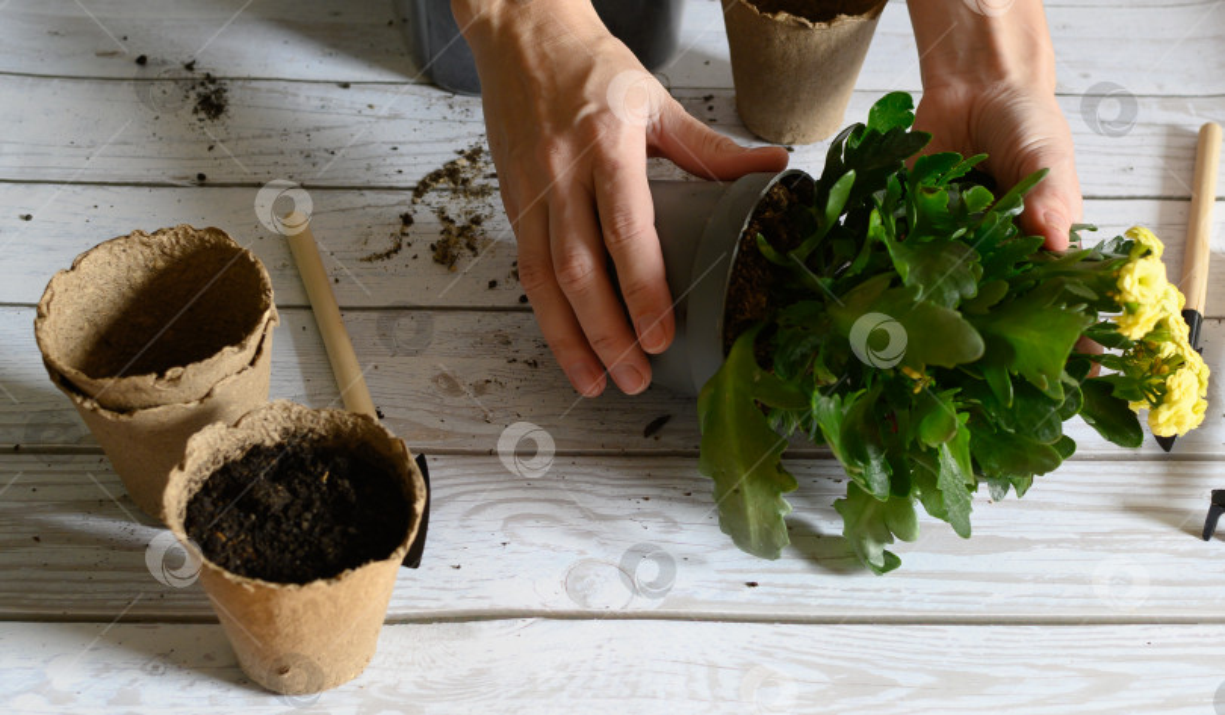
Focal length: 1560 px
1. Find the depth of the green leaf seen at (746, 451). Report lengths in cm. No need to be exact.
Roughly 67 centimeters from the viewpoint.
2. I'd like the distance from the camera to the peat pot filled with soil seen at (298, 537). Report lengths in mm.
619 millimeters.
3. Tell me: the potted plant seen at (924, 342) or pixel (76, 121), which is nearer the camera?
The nearer one is the potted plant seen at (924, 342).
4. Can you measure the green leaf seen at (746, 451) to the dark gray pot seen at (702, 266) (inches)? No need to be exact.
approx 3 inches
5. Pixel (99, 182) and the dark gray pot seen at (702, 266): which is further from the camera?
Pixel (99, 182) is further away.
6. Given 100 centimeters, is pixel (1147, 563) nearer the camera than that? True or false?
True.
